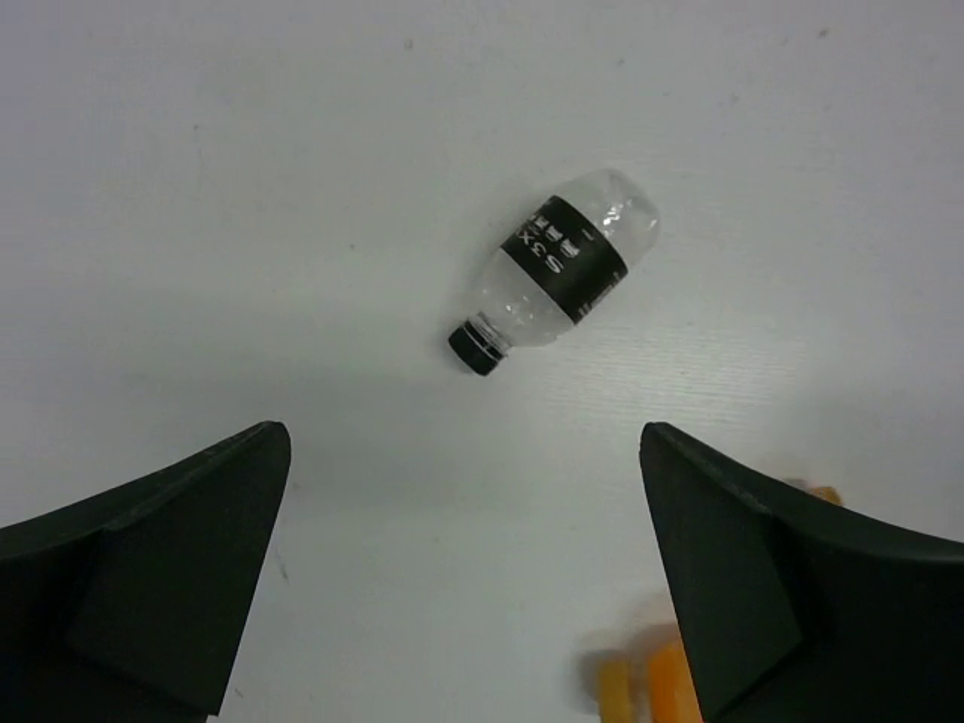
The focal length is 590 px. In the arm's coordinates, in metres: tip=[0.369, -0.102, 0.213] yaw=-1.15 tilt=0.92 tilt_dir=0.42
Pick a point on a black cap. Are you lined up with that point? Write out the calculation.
Black cap: pixel (479, 354)
Going straight down, the gripper lands at: (480, 407)
Error right in the image ≈ 0.000 m
Error up in the image ≈ 0.030 m
Image right, in the arm's axes = (cos(yaw), sin(yaw)) = (cos(-1.15), sin(-1.15)) = (0.408, -0.913)
Image up, in the arm's axes = (-sin(yaw), cos(yaw)) = (0.913, 0.408)
Move = error right × image right + error up × image up = 0.000 × (0.408, -0.913) + 0.030 × (0.913, 0.408) = (0.027, 0.012) m
Target = tip + move = (0.369, -0.102) + (0.027, 0.012) = (0.396, -0.090) m
Length of the move = √(0.027² + 0.012²) = 0.030 m
Lined up (within 0.02 m)? 0.030 ≥ 0.02, so no
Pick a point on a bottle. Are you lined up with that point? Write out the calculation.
Bottle: pixel (567, 256)
Going straight down, the gripper lands at: (480, 407)
Error right in the image ≈ 0.046 m
Error up in the image ≈ 0.078 m
Image right, in the arm's axes = (cos(yaw), sin(yaw)) = (cos(-1.15), sin(-1.15)) = (0.408, -0.913)
Image up, in the arm's axes = (-sin(yaw), cos(yaw)) = (0.913, 0.408)
Move = error right × image right + error up × image up = 0.046 × (0.408, -0.913) + 0.078 × (0.913, 0.408) = (0.090, -0.010) m
Target = tip + move = (0.369, -0.102) + (0.090, -0.010) = (0.459, -0.112) m
Length of the move = √(0.090² + (-0.010)²) = 0.091 m
Lined up (within 0.02 m)? 0.091 ≥ 0.02, so no
